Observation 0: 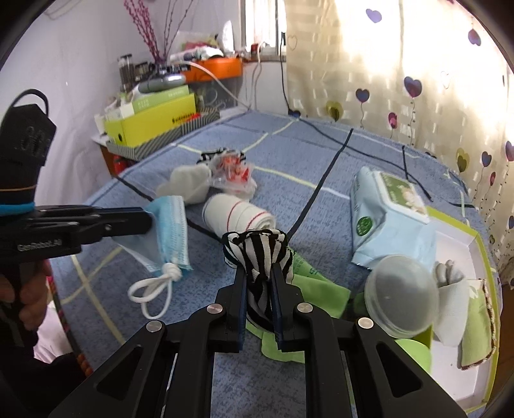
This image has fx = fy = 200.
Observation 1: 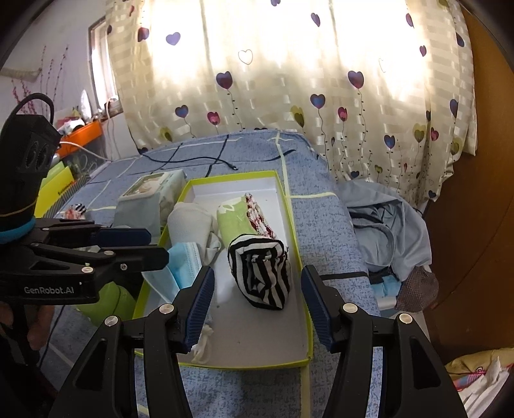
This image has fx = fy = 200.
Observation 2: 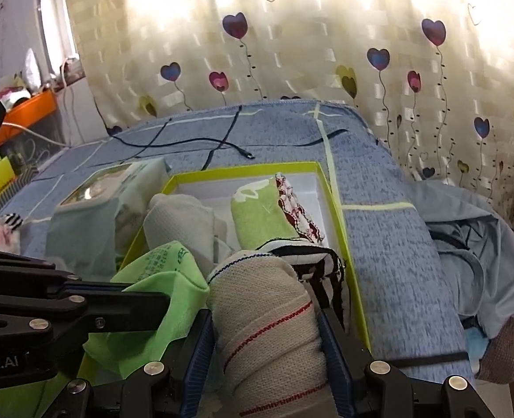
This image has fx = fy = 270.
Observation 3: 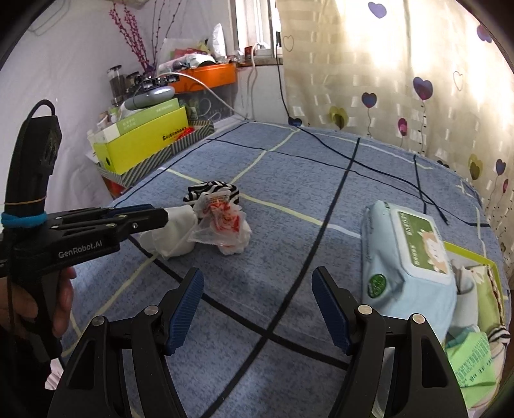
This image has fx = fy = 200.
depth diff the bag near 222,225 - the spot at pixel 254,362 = 6 cm.
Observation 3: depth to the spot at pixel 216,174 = 36 cm.
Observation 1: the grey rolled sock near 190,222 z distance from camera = 21 cm.
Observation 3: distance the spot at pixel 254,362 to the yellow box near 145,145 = 53 cm.
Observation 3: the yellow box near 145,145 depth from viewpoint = 44 cm.
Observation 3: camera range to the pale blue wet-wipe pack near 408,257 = 13 cm.
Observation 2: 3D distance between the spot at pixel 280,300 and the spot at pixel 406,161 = 62 cm.
